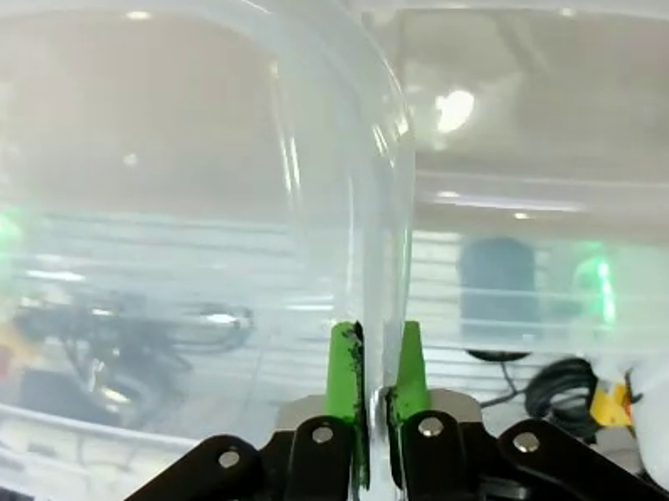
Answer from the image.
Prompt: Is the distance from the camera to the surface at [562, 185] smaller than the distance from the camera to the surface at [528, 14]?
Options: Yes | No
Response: No

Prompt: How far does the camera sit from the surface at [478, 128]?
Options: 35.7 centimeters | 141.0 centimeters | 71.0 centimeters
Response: 35.7 centimeters

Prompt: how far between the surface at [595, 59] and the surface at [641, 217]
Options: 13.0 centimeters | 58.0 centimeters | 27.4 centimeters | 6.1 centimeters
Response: 13.0 centimeters

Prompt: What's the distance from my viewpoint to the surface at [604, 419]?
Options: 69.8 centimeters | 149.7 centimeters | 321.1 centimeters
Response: 69.8 centimeters

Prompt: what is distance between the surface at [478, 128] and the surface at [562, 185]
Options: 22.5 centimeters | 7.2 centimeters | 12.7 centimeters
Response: 7.2 centimeters

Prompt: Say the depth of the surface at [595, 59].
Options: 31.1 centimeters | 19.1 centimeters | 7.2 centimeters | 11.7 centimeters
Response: 31.1 centimeters

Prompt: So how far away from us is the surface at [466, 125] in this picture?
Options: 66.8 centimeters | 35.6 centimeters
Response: 35.6 centimeters

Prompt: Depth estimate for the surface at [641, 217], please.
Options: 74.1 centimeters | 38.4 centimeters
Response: 38.4 centimeters

